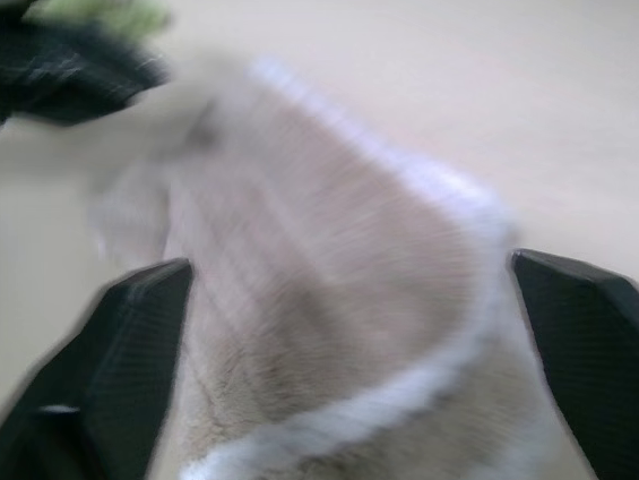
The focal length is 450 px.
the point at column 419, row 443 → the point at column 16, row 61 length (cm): 17.9
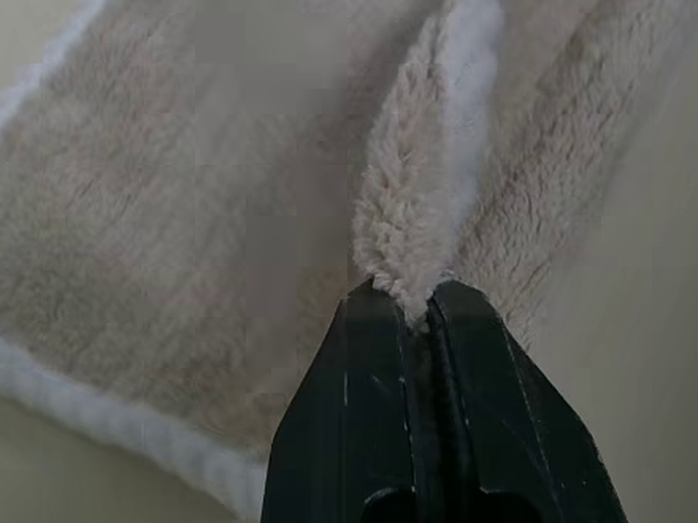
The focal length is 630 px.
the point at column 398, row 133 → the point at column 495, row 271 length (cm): 3.7
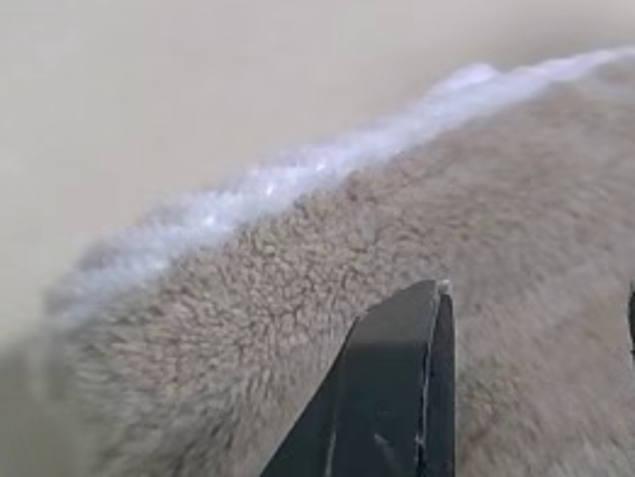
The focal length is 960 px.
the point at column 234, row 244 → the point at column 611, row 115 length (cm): 8.9
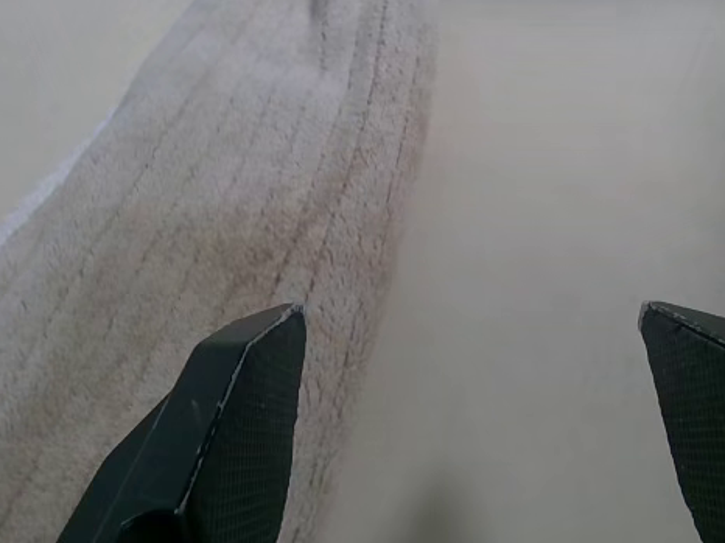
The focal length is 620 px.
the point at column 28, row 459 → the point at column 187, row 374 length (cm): 6.5
